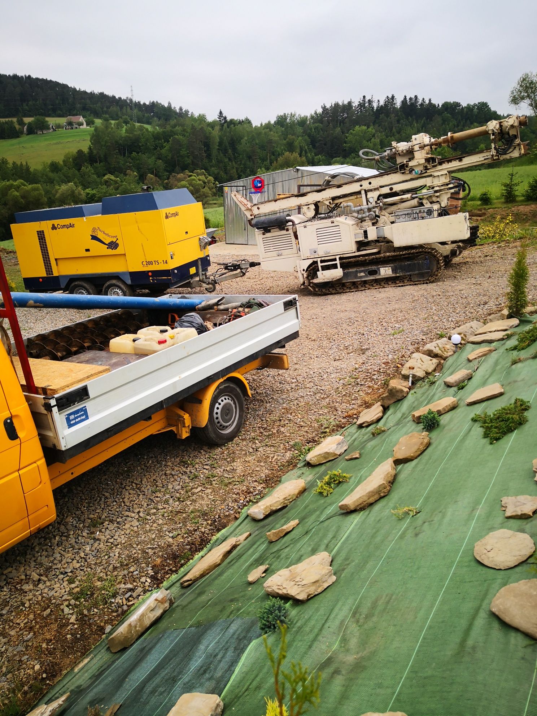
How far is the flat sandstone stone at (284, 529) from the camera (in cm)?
429.7
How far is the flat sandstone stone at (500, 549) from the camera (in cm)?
288.1
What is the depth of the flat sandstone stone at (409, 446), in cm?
480.5
